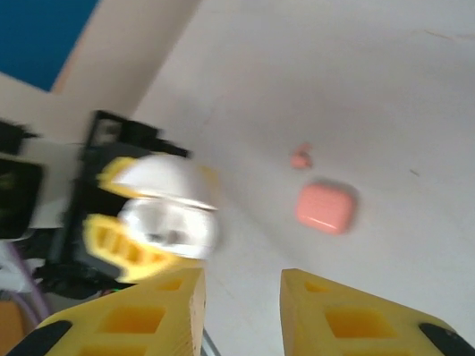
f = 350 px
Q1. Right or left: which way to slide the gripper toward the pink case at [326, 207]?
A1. I'm going with right.

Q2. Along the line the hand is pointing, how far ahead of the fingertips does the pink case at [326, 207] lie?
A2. 220 millimetres.

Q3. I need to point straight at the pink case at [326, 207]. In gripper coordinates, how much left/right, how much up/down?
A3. It's 84 millimetres right and 126 millimetres down.

